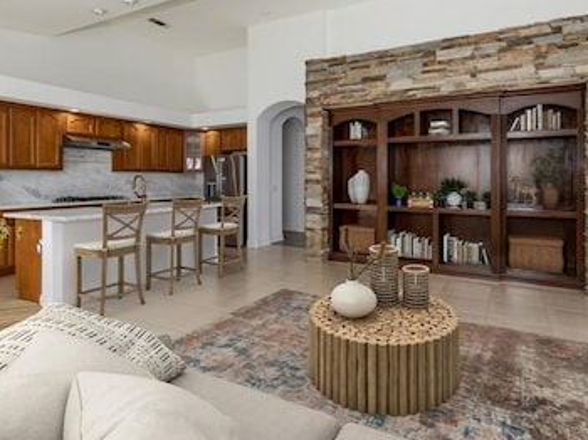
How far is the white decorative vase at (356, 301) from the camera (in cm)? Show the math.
Opposite edges: (329, 300), (377, 300)
True size: about 25.6 cm
Size in pixels = 377 - 329 = 48 px
Focal length: about 380 px
Distance from the camera = focal length * true size / size in pixels = 380 * 25.6 / 48 = 202.7 cm
